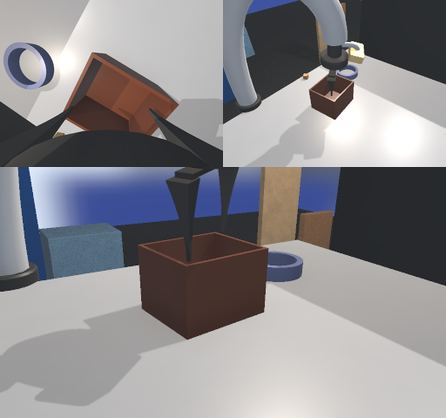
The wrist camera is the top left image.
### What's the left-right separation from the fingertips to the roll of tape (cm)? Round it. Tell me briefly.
Just about 21 centimetres left.

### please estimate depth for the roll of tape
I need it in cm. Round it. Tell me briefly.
About 23 centimetres.

